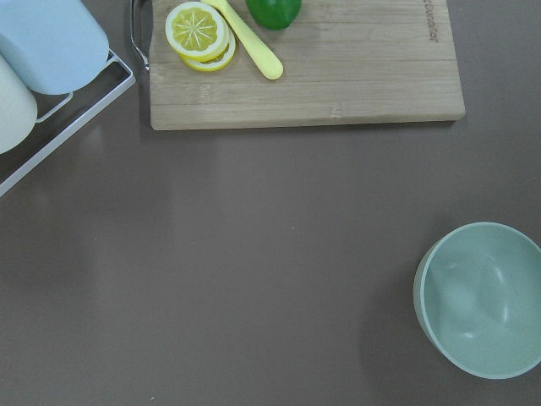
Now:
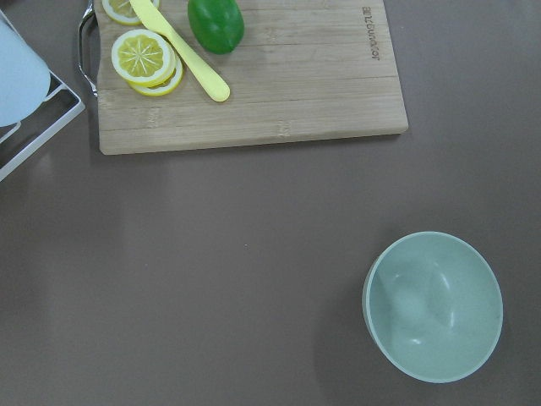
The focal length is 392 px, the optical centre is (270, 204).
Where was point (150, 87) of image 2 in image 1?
[202, 62]
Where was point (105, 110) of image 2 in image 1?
[156, 84]
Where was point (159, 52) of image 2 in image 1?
[213, 25]
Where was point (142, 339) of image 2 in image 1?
[187, 317]
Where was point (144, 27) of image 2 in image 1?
[197, 0]
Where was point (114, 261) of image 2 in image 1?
[161, 238]
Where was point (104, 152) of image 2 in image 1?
[155, 127]
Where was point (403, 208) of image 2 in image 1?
[456, 198]
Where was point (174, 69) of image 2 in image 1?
[227, 44]
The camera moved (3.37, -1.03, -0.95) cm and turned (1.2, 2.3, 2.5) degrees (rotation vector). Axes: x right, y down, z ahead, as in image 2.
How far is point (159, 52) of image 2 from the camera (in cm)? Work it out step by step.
Match in image 1: (213, 25)
Lens distortion: small
Corrected for the turn = (213, 25) rotated by (-1.2, -2.3, -2.5) degrees = (190, 37)
Parallax in x = 190 − 159 = 31 px
Pixels from centre = 190 − 270 = -80 px
Depth = (focal length × move right − pixels from centre × move ahead) ÷ parallax = (392 × 3.37 − (-80) × (-0.95)) ÷ 31 = (1321.04 − 76) ÷ 31 = 1245.04 ÷ 31 = 40.2 cm
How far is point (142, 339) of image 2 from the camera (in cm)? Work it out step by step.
Match in image 1: (187, 317)
Lens distortion: small
Corrected for the turn = (187, 317) rotated by (-1.2, -2.3, -2.5) degrees = (175, 331)
Parallax in x = 175 − 142 = 33 px
Pixels from centre = 175 − 270 = -95 px
Depth = (focal length × move right − pixels from centre × move ahead) ÷ parallax = (392 × 3.37 − (-95) × (-0.95)) ÷ 33 = (1321.04 − 90.25) ÷ 33 = 1230.79 ÷ 33 = 37.3 cm
